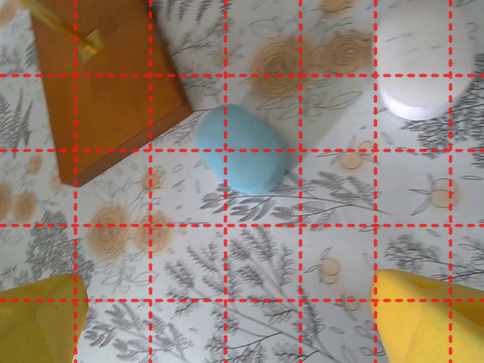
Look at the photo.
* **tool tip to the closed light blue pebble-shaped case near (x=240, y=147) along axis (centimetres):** 10
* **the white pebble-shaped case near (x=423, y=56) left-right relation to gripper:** right
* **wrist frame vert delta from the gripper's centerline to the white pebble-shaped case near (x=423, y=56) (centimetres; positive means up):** +6
